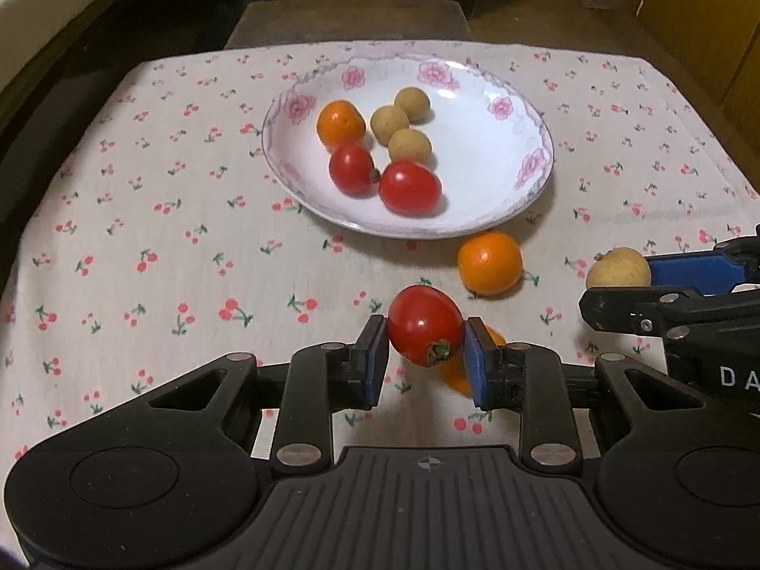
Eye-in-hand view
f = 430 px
What's the glossy red tomato's width?
A. 5.3 cm
B. 1.3 cm
C. 2.6 cm
Answer: C
Out of the counter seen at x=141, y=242 and the glossy red tomato, which is closer in?
A. the counter
B. the glossy red tomato
Answer: B
Could you tell me how far apart the glossy red tomato seen at x=423, y=323 and the counter really are?
A. 1.8 cm
B. 19.1 cm
C. 8.7 cm
D. 4.0 cm
Answer: B
